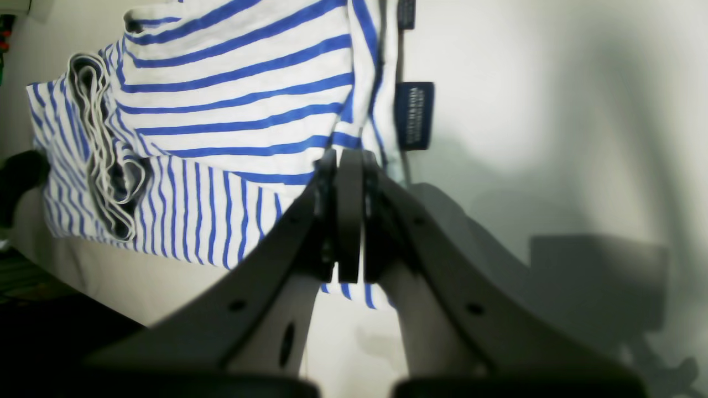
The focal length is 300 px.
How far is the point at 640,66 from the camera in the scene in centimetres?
11.0

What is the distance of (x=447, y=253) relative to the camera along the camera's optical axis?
7.3cm

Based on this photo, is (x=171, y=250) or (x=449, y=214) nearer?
(x=449, y=214)

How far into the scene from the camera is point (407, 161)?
159 millimetres

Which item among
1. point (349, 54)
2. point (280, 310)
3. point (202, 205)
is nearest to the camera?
point (280, 310)

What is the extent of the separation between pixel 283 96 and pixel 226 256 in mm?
131

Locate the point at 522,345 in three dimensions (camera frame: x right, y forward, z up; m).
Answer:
(0.028, 0.050, -0.024)

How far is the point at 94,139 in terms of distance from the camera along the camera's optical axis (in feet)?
1.037

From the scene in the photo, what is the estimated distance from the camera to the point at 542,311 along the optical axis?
0.448 ft

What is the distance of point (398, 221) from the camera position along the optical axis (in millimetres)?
85

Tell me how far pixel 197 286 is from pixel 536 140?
28.3cm

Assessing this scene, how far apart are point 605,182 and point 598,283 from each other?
0.138 feet

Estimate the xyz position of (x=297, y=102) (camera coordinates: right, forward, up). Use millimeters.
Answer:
(-33, 179, 57)

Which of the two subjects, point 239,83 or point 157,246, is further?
point 157,246

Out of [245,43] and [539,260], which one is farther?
[245,43]

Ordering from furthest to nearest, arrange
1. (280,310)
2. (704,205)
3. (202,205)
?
(202,205), (704,205), (280,310)

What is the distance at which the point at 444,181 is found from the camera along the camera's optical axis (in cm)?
15.1

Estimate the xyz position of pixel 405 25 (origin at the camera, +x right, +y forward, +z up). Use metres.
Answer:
(0.025, 0.149, 0.085)

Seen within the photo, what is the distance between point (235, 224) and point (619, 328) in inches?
8.92

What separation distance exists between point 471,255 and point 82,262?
19.90 inches

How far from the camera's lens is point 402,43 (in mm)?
152

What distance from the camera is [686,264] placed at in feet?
0.364

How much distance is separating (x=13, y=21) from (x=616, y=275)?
0.755 metres
